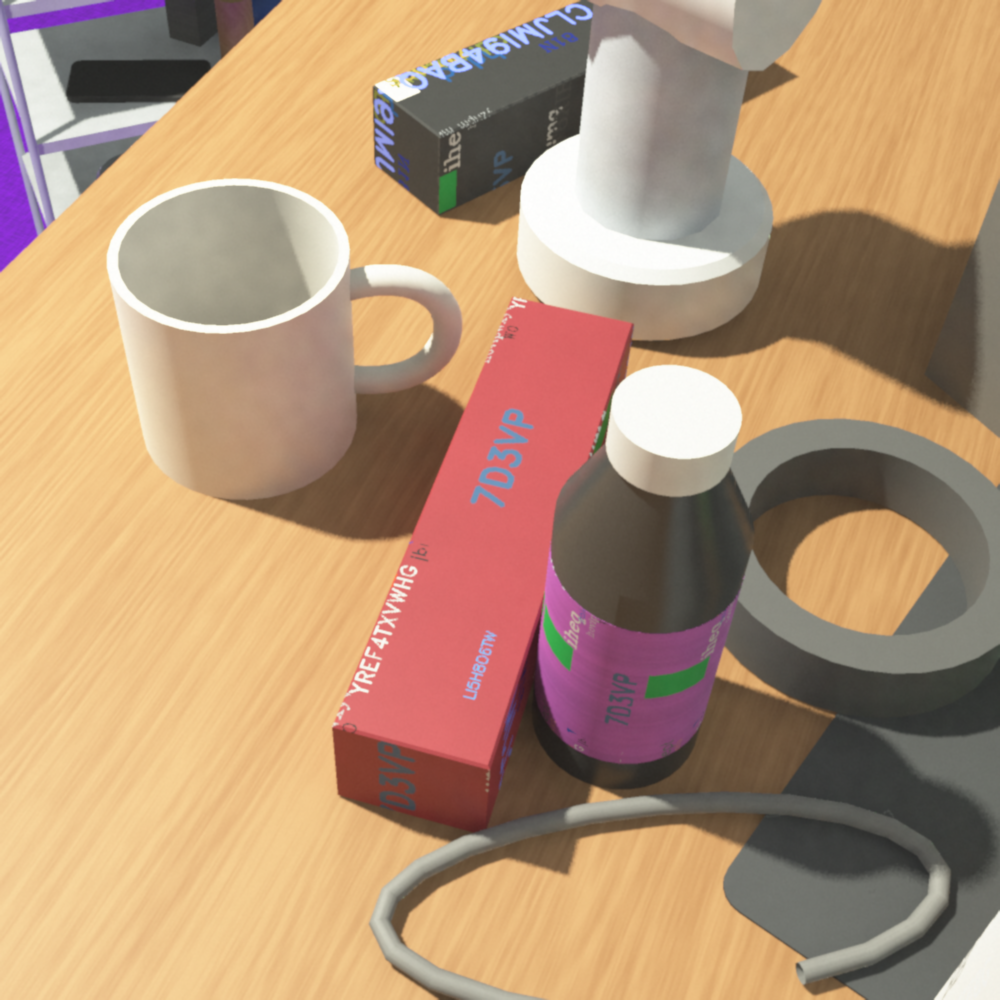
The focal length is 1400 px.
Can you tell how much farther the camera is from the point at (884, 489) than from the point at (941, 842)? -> Roughly 7.7 cm
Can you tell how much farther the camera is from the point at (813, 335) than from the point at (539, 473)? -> Roughly 10.4 cm
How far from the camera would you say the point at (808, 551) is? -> Roughly 46.7 cm
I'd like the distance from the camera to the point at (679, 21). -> Roughly 43.7 cm
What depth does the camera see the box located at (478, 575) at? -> Roughly 40.6 cm
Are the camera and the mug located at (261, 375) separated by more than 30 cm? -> Yes
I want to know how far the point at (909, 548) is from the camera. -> Roughly 47.0 cm
